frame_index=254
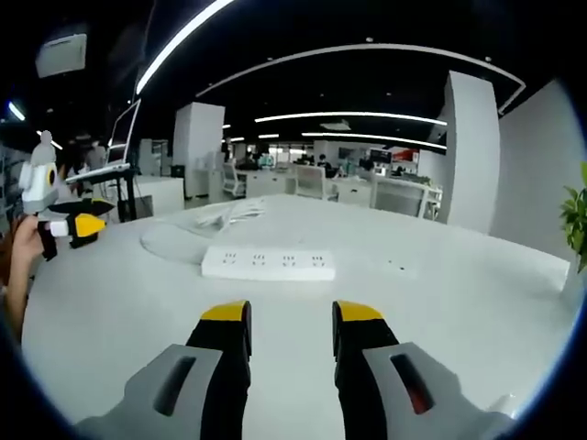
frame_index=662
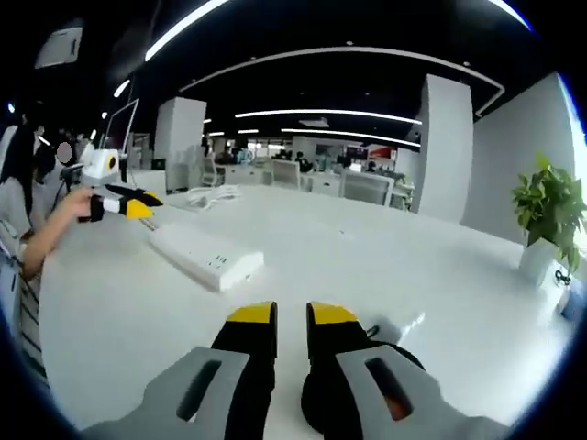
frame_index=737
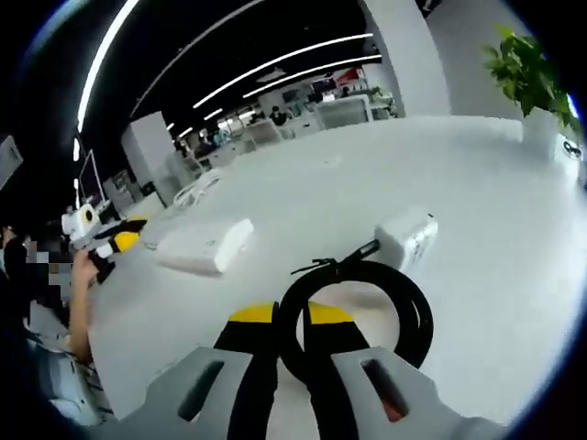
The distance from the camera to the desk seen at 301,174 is 439 mm.
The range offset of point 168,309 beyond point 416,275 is 60 mm.
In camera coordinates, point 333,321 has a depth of 88 mm.
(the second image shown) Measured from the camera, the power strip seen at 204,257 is 250 mm away.
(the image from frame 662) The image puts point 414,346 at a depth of 154 mm.
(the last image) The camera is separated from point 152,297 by 236 mm.
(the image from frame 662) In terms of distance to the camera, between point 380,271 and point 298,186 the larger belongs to point 298,186.
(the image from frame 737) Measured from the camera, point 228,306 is 186 mm away.
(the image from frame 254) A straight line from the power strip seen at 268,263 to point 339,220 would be 402 mm long.
